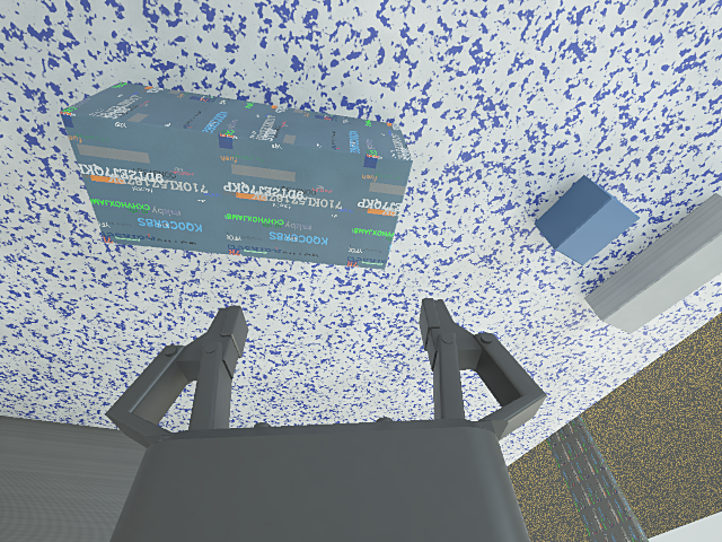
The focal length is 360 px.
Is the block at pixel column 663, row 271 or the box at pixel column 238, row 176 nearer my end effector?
box

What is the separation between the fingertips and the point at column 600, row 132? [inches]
9.8

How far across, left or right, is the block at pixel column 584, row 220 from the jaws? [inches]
right by 7.2

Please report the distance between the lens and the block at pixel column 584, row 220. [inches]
10.5

